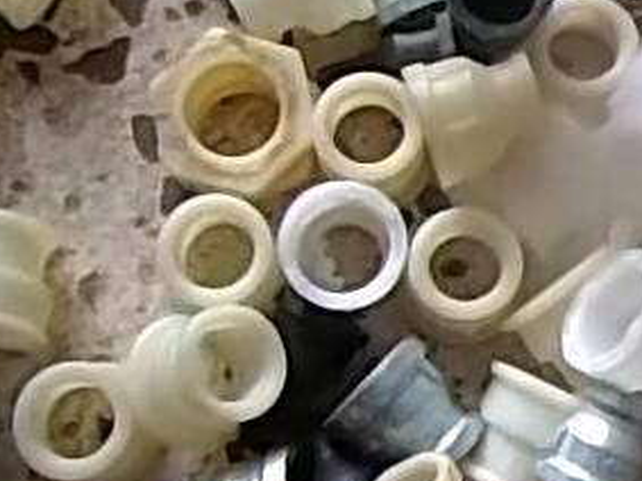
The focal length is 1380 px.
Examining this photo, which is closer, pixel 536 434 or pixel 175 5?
pixel 536 434

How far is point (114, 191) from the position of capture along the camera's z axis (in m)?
0.487

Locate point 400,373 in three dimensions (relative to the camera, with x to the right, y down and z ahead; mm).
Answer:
(25, 41, 430)

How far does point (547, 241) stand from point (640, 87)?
0.068 m

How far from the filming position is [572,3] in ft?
1.472

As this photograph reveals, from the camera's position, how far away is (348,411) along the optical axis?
426 millimetres

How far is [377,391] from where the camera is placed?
427 millimetres

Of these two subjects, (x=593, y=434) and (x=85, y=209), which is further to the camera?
(x=85, y=209)

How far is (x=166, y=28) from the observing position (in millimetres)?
498

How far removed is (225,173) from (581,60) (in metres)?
0.132

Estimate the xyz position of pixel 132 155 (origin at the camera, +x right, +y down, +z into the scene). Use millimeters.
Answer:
(-65, -29, 489)

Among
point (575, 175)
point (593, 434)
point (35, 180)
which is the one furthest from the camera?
point (35, 180)

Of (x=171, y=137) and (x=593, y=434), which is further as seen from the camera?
(x=171, y=137)

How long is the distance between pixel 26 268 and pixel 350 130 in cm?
11.6

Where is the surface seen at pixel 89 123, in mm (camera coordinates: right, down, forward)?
(-80, -41, 493)

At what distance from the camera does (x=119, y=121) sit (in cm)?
49.1

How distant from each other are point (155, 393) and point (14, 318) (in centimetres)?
5.0

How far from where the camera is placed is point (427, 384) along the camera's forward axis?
43.0 centimetres

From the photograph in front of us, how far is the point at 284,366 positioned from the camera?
434 mm

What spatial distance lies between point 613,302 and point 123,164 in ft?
0.588

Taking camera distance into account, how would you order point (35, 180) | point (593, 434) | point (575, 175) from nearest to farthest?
point (593, 434) < point (575, 175) < point (35, 180)

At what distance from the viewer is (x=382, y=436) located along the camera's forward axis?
43.2cm

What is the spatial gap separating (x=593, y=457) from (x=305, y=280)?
0.348 feet
